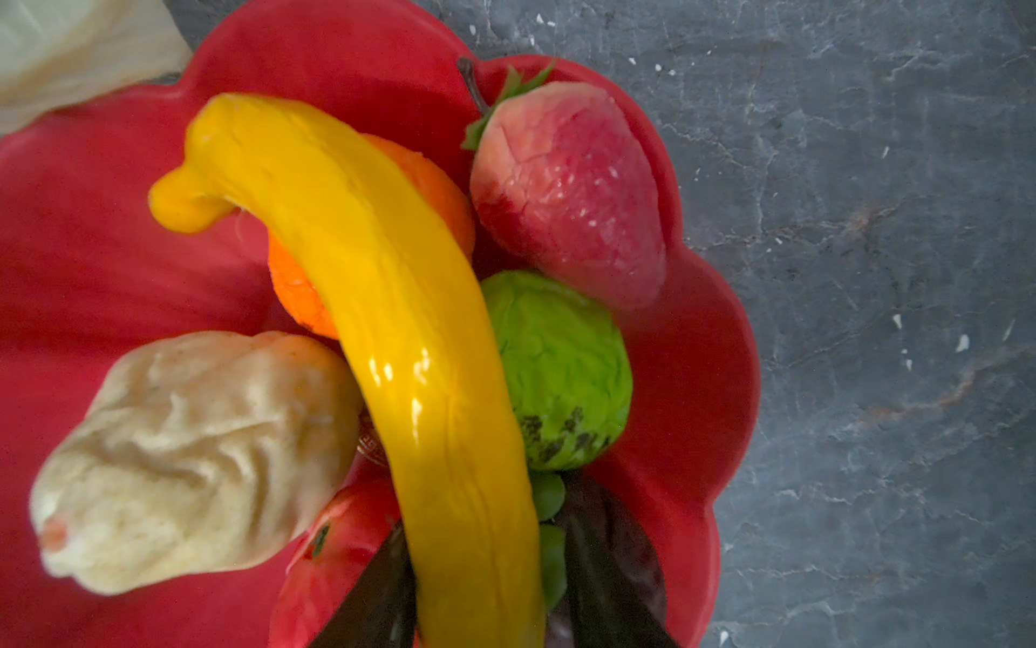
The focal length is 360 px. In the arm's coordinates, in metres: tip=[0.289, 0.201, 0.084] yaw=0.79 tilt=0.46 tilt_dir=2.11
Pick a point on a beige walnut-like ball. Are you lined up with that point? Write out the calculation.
Beige walnut-like ball: at (185, 454)
Where the gripper would land: (472, 436)
Gap right in the image ≈ -0.071 m
Gap up in the image ≈ 0.022 m, ignoring height (the point only appears below the landing spot because of the viewpoint)
Image right, in the arm's axes = (cos(yaw), sin(yaw)) = (cos(0.79), sin(0.79)) = (0.704, 0.710)
Image up, in the arm's axes = (-sin(yaw), cos(yaw)) = (-0.710, 0.704)
Move = gap right × image right + gap up × image up = -0.071 × (0.704, 0.710) + 0.022 × (-0.710, 0.704) = (-0.066, -0.035) m
Target = tip + move = (0.289, 0.201) + (-0.066, -0.035) = (0.223, 0.166) m
Length of the move = √((-0.066)² + (-0.035)²) = 0.075 m
Lined up (within 0.02 m)? 0.075 ≥ 0.02, so no
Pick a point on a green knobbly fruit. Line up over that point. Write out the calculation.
Green knobbly fruit: at (560, 370)
Where the gripper would land: (472, 436)
Gap right in the image ≈ 0.020 m
Gap up in the image ≈ 0.038 m
Image right, in the arm's axes = (cos(yaw), sin(yaw)) = (cos(0.79), sin(0.79)) = (0.704, 0.710)
Image up, in the arm's axes = (-sin(yaw), cos(yaw)) = (-0.710, 0.704)
Move = gap right × image right + gap up × image up = 0.020 × (0.704, 0.710) + 0.038 × (-0.710, 0.704) = (-0.013, 0.041) m
Target = tip + move = (0.289, 0.201) + (-0.013, 0.041) = (0.276, 0.242) m
Length of the move = √((-0.013)² + 0.041²) = 0.043 m
Lined up already (within 0.02 m)? 0.043 ≥ 0.02, so no
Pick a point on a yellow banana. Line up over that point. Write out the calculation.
Yellow banana: at (393, 336)
Where the gripper would land: (472, 436)
Gap right in the image ≈ -0.022 m
Gap up in the image ≈ 0.049 m
Image right, in the arm's axes = (cos(yaw), sin(yaw)) = (cos(0.79), sin(0.79)) = (0.704, 0.710)
Image up, in the arm's axes = (-sin(yaw), cos(yaw)) = (-0.710, 0.704)
Move = gap right × image right + gap up × image up = -0.022 × (0.704, 0.710) + 0.049 × (-0.710, 0.704) = (-0.050, 0.019) m
Target = tip + move = (0.289, 0.201) + (-0.050, 0.019) = (0.239, 0.220) m
Length of the move = √((-0.050)² + 0.019²) = 0.053 m
Lined up already (within 0.02 m)? 0.053 ≥ 0.02, so no
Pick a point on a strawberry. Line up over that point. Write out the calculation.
Strawberry: at (565, 190)
Where the gripper would land: (472, 436)
Gap right in the image ≈ 0.020 m
Gap up in the image ≈ 0.083 m
Image right, in the arm's axes = (cos(yaw), sin(yaw)) = (cos(0.79), sin(0.79)) = (0.704, 0.710)
Image up, in the arm's axes = (-sin(yaw), cos(yaw)) = (-0.710, 0.704)
Move = gap right × image right + gap up × image up = 0.020 × (0.704, 0.710) + 0.083 × (-0.710, 0.704) = (-0.045, 0.073) m
Target = tip + move = (0.289, 0.201) + (-0.045, 0.073) = (0.244, 0.274) m
Length of the move = √((-0.045)² + 0.073²) = 0.086 m
Lined up already (within 0.02 m)? 0.086 ≥ 0.02, so no
